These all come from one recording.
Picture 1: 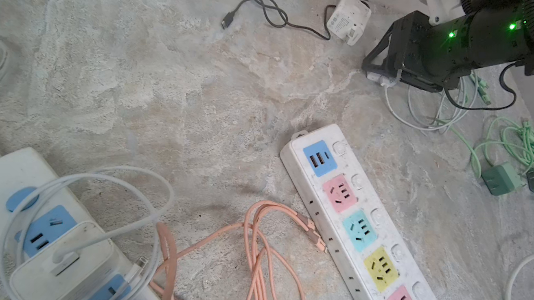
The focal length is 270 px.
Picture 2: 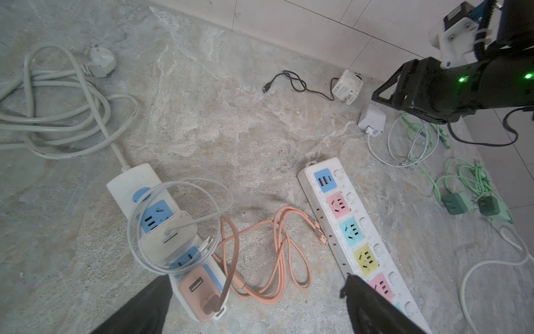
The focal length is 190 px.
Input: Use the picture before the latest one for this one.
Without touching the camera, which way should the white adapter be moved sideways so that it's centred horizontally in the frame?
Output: Left
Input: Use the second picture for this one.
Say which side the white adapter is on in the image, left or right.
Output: Right
